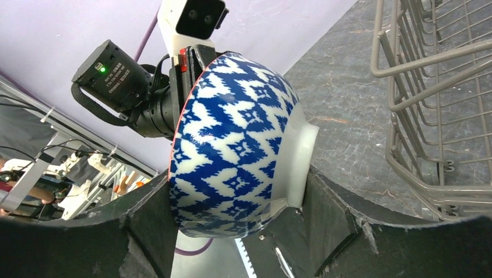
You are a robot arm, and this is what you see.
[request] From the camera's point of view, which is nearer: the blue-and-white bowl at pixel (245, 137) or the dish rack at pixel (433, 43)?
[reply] The blue-and-white bowl
